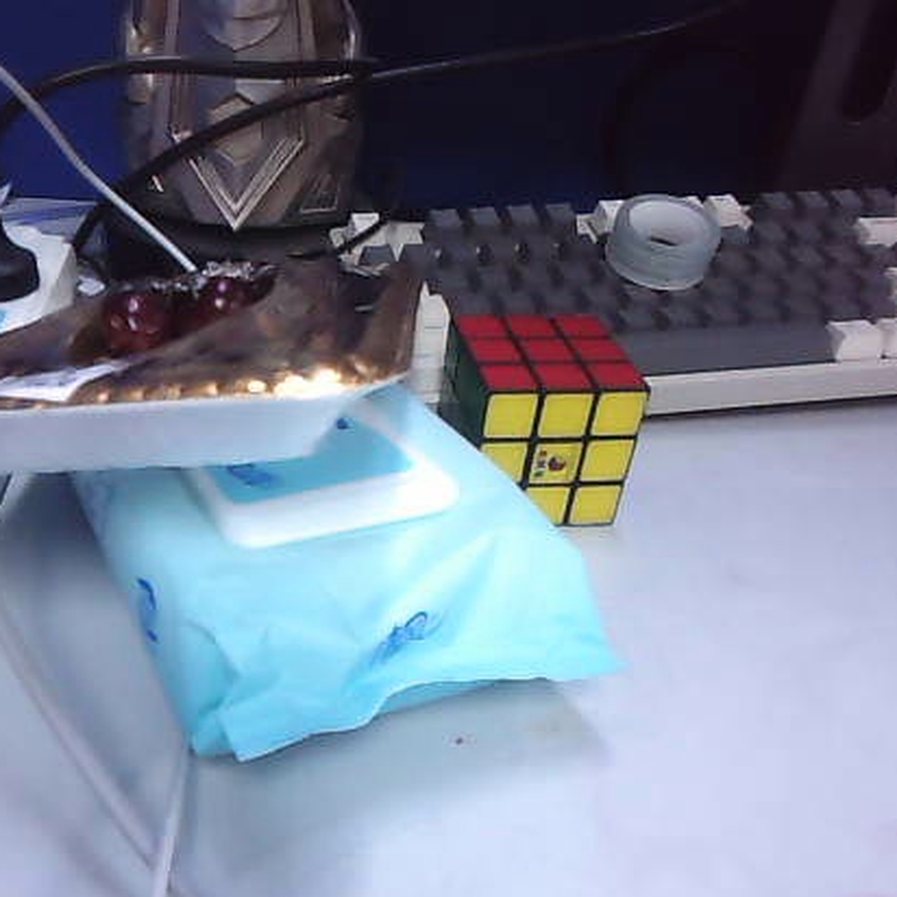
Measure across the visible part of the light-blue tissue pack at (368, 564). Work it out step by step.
Physical size ≈ 11.5 cm
Edge pixels: (142, 627), (543, 517)
Size in the image = √((543 - 142)² + (627 - 517)²) = 416 px
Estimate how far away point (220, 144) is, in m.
0.465
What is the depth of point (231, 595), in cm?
25.2
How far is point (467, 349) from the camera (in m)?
0.341
